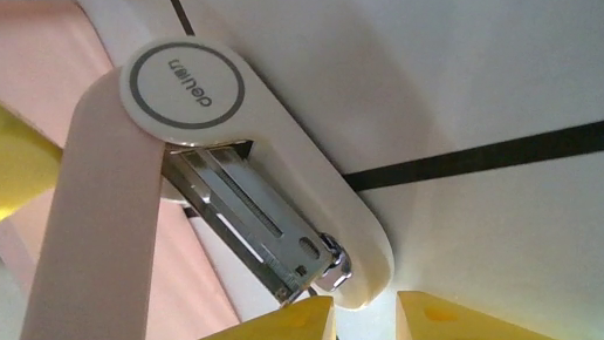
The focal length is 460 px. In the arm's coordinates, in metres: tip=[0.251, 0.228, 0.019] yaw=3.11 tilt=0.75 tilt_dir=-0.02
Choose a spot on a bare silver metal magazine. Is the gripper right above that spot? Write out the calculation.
Bare silver metal magazine: pixel (255, 214)
Where the gripper would land: (364, 317)
Gap right in the image ≈ -0.019 m
Gap up in the image ≈ 0.022 m
Image right, in the arm's axes = (cos(yaw), sin(yaw)) = (cos(3.11), sin(3.11)) = (-1.000, 0.032)
Image up, in the arm's axes = (-sin(yaw), cos(yaw)) = (-0.032, -1.000)
Move = gap right × image right + gap up × image up = -0.019 × (-1.000, 0.032) + 0.022 × (-0.032, -1.000) = (0.018, -0.023) m
Target = tip + move = (0.251, 0.228) + (0.018, -0.023) = (0.269, 0.205) m
Length of the move = √(0.018² + (-0.023)²) = 0.029 m
Lined up (within 0.02 m)? 0.029 ≥ 0.02, so no
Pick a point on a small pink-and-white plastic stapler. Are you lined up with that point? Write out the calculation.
Small pink-and-white plastic stapler: pixel (287, 174)
Where the gripper would land: (364, 317)
Gap right in the image ≈ -0.017 m
Gap up in the image ≈ 0.027 m
Image right, in the arm's axes = (cos(yaw), sin(yaw)) = (cos(3.11), sin(3.11)) = (-1.000, 0.032)
Image up, in the arm's axes = (-sin(yaw), cos(yaw)) = (-0.032, -1.000)
Move = gap right × image right + gap up × image up = -0.017 × (-1.000, 0.032) + 0.027 × (-0.032, -1.000) = (0.016, -0.028) m
Target = tip + move = (0.251, 0.228) + (0.016, -0.028) = (0.267, 0.200) m
Length of the move = √(0.016² + (-0.028)²) = 0.032 m
Lined up (within 0.02 m)? 0.032 ≥ 0.02, so no
